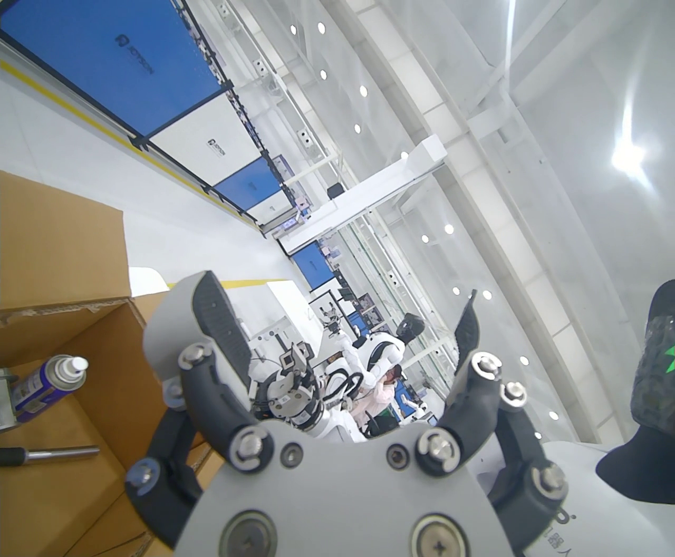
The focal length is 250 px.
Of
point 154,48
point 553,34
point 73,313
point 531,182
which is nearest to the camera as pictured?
point 73,313

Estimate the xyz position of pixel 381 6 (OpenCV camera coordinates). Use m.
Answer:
(0.653, -5.042, 4.317)

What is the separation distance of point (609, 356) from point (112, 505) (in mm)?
7130

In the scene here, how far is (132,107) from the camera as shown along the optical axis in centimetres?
198.0

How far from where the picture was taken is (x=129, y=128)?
2.15 meters

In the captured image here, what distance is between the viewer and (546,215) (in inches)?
166.83

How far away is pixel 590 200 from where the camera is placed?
11.452ft

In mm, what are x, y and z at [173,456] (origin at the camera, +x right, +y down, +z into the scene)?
(-52, 54, 72)

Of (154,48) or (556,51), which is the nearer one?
(154,48)

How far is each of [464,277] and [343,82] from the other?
548.8 cm

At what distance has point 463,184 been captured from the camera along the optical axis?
4715 millimetres

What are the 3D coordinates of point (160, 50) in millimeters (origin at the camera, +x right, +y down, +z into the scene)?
(-1358, -1670, 1696)

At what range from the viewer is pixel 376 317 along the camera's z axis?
23.221 ft

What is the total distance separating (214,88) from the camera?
7.249 ft

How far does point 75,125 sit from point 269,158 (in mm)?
2258

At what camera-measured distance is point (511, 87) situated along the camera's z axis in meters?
3.54

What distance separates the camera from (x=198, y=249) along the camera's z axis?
8.304 ft

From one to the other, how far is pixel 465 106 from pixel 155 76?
4.58 metres

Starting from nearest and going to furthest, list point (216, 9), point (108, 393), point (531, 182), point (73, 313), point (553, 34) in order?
point (73, 313), point (108, 393), point (553, 34), point (531, 182), point (216, 9)

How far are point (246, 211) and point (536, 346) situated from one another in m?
6.79

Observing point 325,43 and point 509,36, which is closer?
point 509,36

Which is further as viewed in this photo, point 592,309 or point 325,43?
point 325,43

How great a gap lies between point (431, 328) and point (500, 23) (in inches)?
244.84
